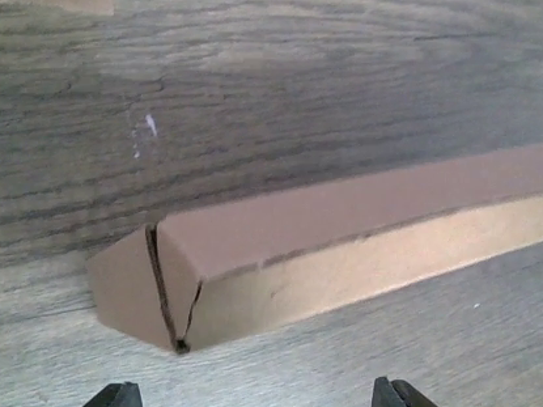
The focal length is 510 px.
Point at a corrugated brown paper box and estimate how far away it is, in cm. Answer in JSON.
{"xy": [240, 268], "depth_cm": 10.5}
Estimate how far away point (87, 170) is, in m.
0.24
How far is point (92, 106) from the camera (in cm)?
24.7
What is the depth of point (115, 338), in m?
0.24
